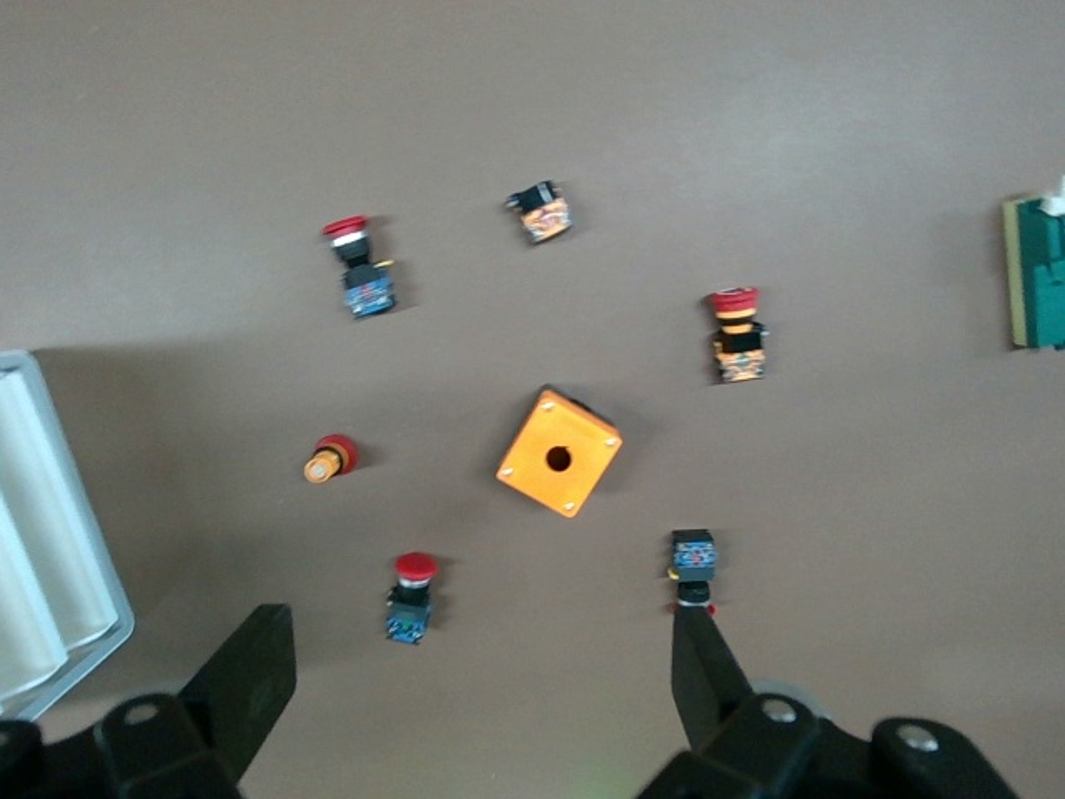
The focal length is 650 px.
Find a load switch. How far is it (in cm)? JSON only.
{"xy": [1039, 275], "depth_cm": 50.8}
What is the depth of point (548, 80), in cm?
51.1
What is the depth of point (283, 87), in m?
0.517
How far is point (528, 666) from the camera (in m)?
0.630
